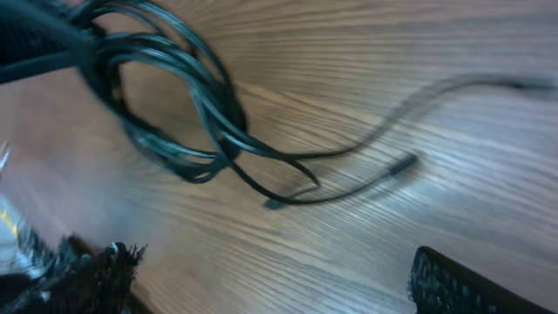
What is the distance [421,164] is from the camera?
10.78 inches

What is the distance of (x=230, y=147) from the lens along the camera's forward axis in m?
0.184

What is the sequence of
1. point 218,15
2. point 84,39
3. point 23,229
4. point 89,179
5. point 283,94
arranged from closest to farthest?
point 84,39, point 283,94, point 218,15, point 89,179, point 23,229

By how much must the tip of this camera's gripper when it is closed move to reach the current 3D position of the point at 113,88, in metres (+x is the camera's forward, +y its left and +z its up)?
(0.098, 0.111, 0.081)

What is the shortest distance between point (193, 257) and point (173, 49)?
31.7 centimetres

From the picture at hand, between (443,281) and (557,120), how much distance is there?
0.245 meters

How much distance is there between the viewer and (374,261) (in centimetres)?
28.4

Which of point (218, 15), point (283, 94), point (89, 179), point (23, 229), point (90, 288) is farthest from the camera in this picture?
point (23, 229)

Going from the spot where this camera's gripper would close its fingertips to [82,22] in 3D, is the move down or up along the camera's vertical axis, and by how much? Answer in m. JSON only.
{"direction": "up", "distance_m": 0.112}

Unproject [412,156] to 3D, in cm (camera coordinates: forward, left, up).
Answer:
(27.8, -13.4, -0.1)

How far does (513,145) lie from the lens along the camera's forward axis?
241 millimetres

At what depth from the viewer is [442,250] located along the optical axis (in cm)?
25.7

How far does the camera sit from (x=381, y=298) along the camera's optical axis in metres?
0.277

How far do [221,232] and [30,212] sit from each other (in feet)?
1.902

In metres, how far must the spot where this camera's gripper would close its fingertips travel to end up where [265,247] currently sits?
0.263

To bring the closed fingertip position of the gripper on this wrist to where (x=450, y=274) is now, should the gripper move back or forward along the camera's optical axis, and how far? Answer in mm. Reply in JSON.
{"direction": "back", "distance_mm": 19}

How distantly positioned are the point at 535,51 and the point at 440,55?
7.1 cm

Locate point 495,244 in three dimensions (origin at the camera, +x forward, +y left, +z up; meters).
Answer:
(0.239, -0.187, -0.076)

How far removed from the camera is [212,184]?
15.64 inches

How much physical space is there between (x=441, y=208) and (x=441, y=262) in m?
0.210

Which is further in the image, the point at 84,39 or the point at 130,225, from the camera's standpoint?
the point at 130,225

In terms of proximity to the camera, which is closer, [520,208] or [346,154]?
[520,208]

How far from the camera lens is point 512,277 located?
0.759ft

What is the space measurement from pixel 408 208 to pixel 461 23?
0.608 ft

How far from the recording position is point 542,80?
0.776 ft

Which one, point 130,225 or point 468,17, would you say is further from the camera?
point 130,225

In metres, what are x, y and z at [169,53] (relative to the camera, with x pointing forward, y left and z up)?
(0.165, 0.063, 0.060)
